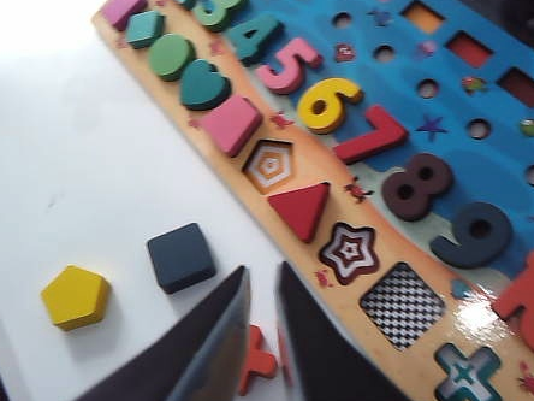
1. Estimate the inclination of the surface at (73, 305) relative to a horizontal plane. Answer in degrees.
1 deg
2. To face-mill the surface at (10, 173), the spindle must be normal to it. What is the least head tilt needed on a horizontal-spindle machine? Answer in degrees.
90 deg
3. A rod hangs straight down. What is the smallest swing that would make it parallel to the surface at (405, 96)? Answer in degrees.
78 deg
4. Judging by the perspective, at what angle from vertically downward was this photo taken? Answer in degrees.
28 deg
